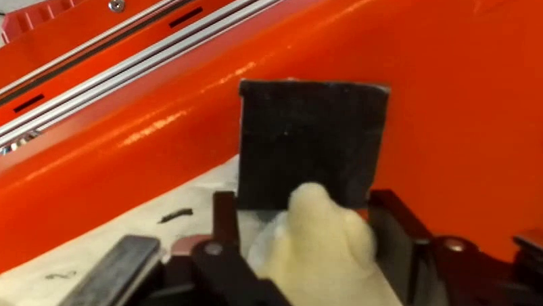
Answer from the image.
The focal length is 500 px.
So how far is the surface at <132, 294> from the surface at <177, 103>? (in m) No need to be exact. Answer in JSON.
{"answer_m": 0.08}
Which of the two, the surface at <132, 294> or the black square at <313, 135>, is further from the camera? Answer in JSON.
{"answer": "black square at <313, 135>"}
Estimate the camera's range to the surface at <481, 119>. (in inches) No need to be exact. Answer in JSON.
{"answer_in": 7}
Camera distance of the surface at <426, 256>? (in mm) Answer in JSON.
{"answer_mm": 133}
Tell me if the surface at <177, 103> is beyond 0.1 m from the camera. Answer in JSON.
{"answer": true}
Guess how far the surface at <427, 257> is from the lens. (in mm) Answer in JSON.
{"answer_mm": 131}
